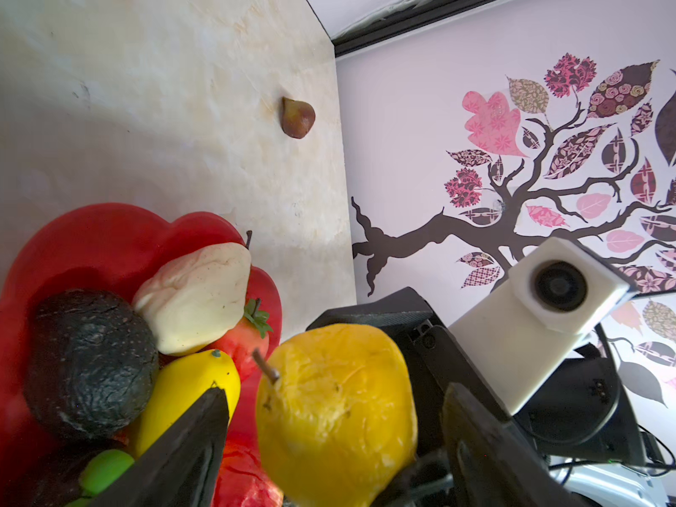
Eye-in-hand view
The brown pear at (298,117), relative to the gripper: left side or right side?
Going by the photo, left.
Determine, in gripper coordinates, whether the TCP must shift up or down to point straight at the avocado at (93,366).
It's down in the gripper's frame.
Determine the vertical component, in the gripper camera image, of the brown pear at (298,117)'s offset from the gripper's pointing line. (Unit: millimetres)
Shift 55 mm up to line up.
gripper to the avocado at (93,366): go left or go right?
The avocado at (93,366)? left.
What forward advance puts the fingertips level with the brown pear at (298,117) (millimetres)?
Close to 388 mm.
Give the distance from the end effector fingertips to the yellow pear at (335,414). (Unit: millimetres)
15 mm.
